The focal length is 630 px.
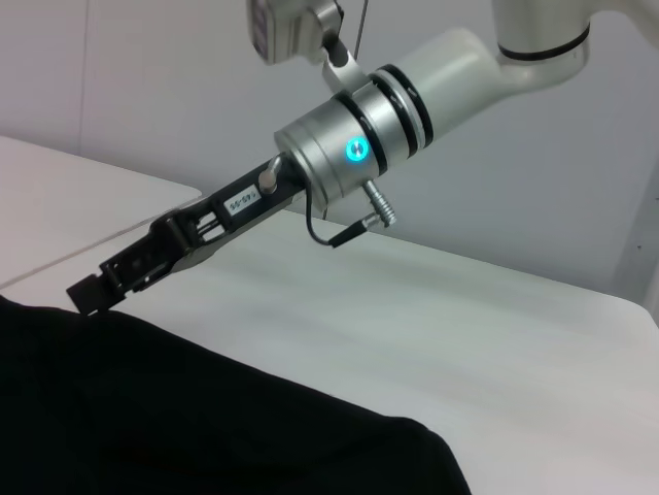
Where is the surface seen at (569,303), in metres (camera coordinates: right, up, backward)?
(0.289, -0.061, -0.740)

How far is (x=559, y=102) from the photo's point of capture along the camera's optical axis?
79.3 centimetres

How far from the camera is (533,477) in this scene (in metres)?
0.410

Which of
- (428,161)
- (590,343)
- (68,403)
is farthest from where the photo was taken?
(428,161)

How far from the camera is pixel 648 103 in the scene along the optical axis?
773 millimetres

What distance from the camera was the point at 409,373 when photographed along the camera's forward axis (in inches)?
20.10

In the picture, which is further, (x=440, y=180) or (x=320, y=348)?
(x=440, y=180)

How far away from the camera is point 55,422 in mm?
364

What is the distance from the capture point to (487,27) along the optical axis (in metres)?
0.783

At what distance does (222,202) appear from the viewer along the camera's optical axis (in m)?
0.416

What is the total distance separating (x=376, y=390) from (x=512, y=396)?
0.379 ft

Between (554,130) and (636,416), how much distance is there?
0.411 metres

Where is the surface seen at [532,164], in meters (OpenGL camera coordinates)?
(0.273, 0.113, -0.821)

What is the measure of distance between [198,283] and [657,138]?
1.928 ft

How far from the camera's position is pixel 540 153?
81.5 centimetres

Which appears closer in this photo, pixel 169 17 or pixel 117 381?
pixel 117 381

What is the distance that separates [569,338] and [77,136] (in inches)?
29.01

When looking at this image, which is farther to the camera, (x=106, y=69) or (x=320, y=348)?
(x=106, y=69)

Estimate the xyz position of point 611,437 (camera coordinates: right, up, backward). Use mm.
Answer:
(216, -140, -475)

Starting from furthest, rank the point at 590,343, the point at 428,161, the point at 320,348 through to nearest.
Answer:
the point at 428,161 → the point at 590,343 → the point at 320,348

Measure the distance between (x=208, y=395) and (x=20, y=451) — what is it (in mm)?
108

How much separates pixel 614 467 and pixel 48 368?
1.268ft

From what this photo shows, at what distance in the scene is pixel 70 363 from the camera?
0.415 m
